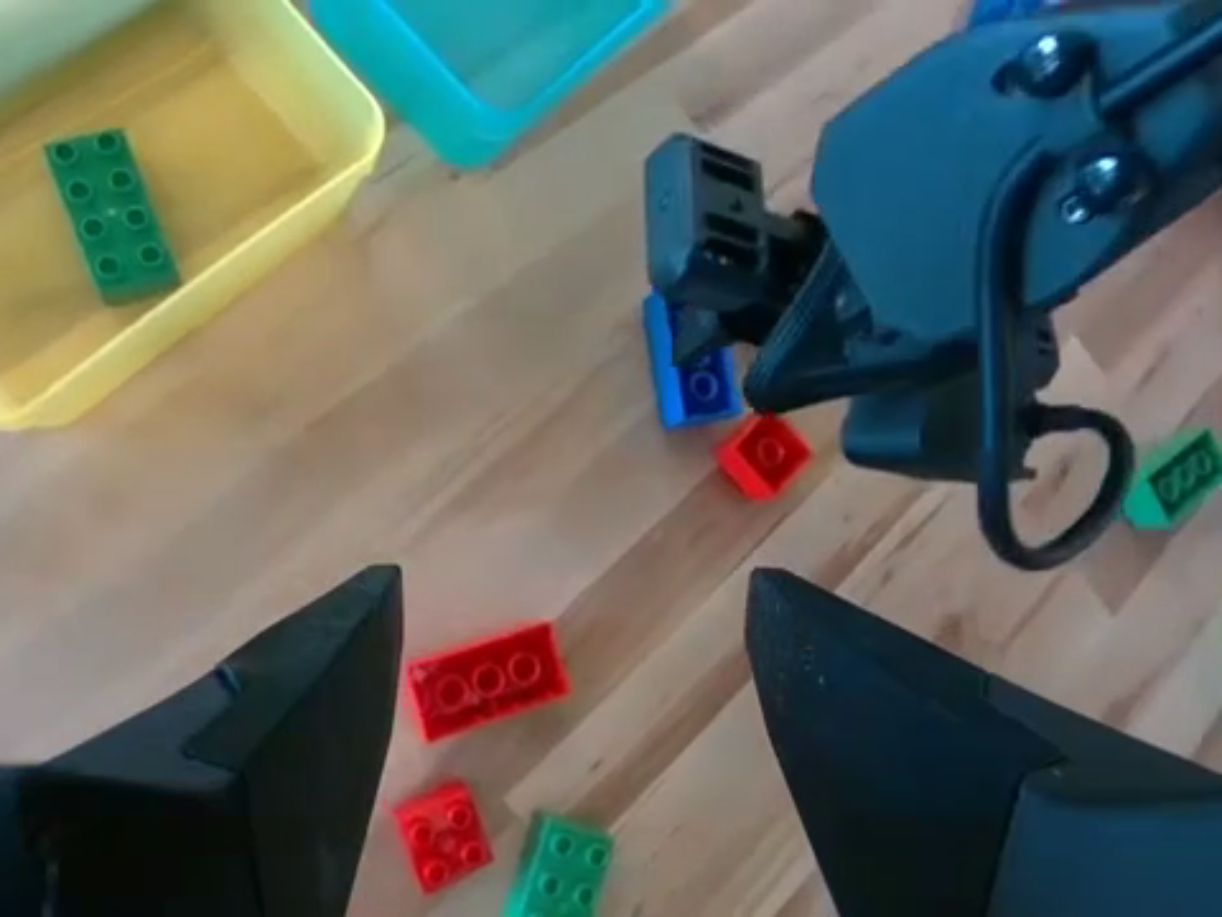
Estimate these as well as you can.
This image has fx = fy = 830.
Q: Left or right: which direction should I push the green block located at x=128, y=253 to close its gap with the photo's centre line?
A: right
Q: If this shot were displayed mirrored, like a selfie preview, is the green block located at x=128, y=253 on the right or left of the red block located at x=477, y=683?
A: right
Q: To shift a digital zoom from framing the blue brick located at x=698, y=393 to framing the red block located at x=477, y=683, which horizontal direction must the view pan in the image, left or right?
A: left
